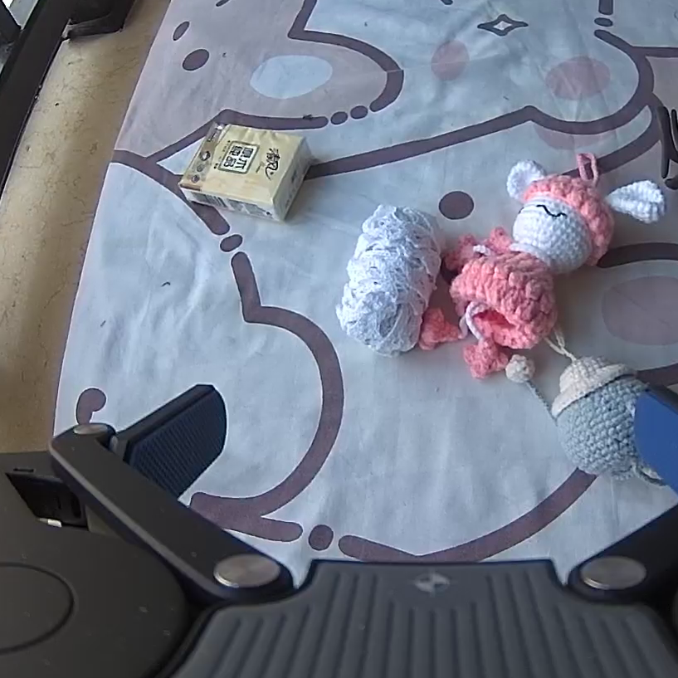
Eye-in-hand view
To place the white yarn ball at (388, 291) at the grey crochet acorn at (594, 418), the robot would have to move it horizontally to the right in the image.
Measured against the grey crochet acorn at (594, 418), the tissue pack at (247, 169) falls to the left in the image.
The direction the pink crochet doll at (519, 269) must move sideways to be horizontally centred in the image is left.
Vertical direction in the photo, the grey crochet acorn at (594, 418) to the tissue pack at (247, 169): up.
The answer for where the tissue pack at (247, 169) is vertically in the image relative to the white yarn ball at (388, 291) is up.
